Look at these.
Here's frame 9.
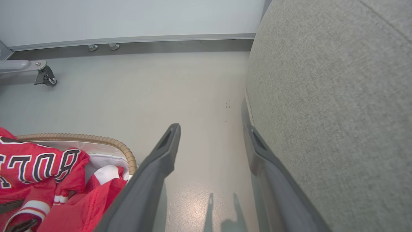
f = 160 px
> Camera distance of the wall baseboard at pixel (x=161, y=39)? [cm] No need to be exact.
55
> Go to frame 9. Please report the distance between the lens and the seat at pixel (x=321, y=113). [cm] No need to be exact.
12
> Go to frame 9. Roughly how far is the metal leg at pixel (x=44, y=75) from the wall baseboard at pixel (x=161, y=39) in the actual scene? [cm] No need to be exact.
40
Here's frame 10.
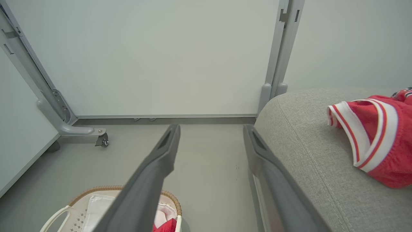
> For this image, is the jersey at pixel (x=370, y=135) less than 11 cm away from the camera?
No.
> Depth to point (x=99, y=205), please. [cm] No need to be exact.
41
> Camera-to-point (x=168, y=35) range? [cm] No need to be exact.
57
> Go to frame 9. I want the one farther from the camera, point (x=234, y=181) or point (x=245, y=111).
point (x=245, y=111)
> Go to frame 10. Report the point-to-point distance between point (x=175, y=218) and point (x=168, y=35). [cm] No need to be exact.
57
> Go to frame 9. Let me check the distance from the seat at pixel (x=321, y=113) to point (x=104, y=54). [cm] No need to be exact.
73
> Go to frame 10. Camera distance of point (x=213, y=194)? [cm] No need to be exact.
54
